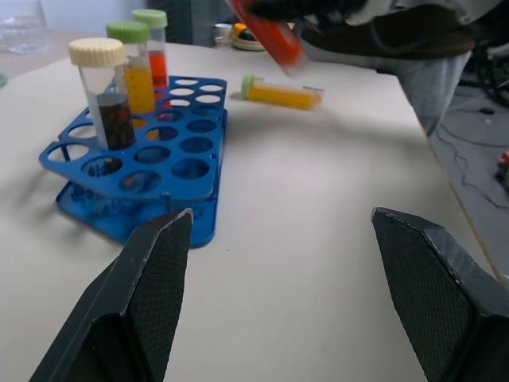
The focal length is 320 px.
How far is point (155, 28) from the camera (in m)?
0.329
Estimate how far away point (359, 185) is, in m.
0.312
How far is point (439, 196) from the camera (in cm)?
30.9
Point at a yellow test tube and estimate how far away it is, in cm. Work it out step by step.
Location: (258, 89)
Endpoints: (241, 85), (320, 102)
Apparent span = √((320 - 241)² + (102 - 85)²) = 81 px
Real span ≈ 11.8 cm
Distance from the camera = focal length · real span / apparent span = 320 · 11.8 / 81 = 46.6 cm
